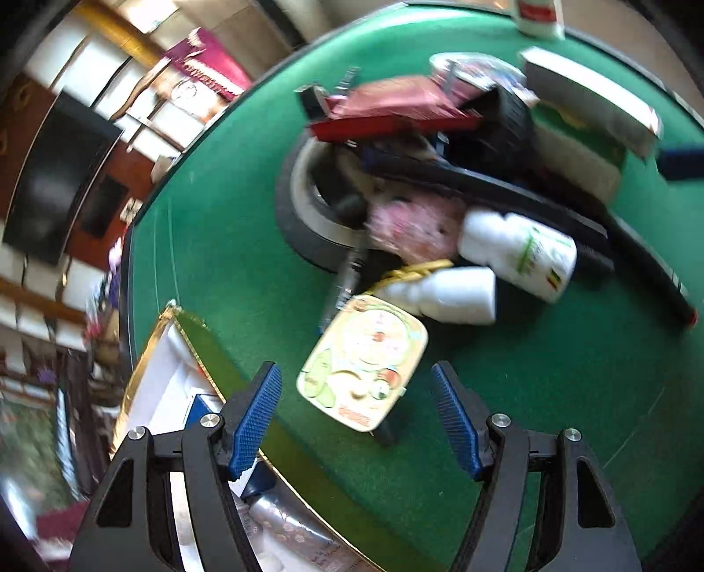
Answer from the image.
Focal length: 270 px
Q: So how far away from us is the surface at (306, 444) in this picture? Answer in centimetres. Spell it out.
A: Sixteen centimetres
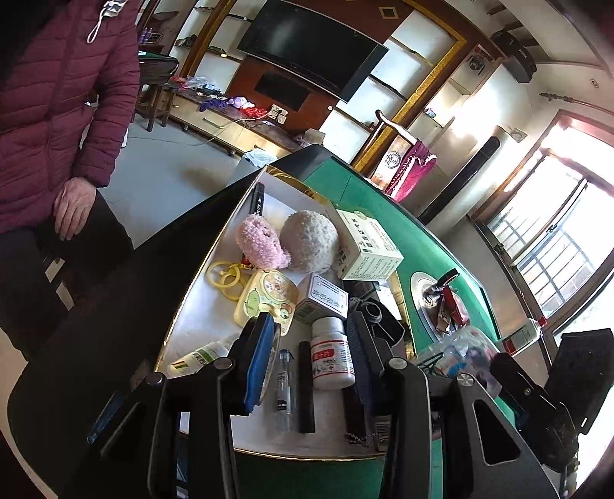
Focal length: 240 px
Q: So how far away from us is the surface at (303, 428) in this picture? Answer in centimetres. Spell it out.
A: Fourteen centimetres
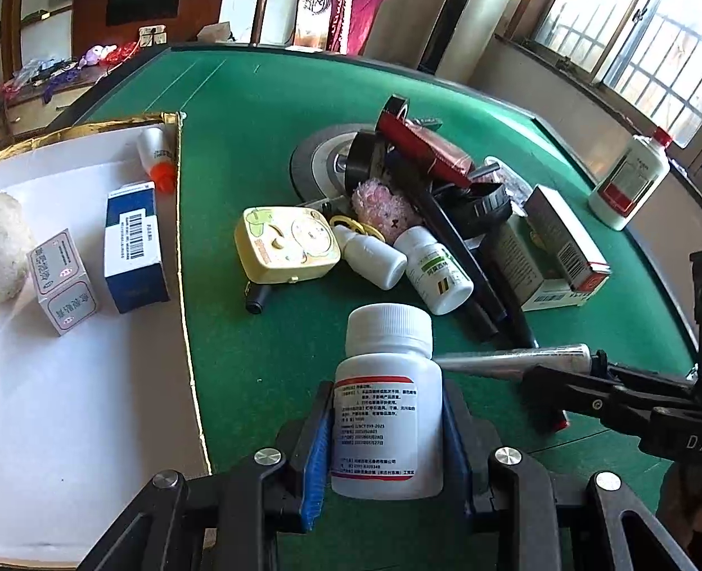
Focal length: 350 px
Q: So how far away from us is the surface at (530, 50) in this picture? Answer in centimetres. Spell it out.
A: One hundred thirty-three centimetres
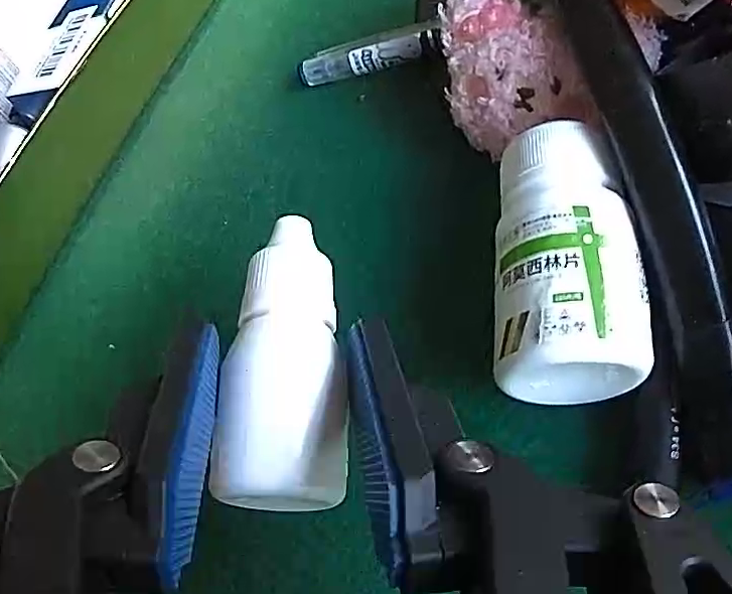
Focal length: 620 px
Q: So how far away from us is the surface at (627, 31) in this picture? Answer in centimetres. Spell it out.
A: Twelve centimetres
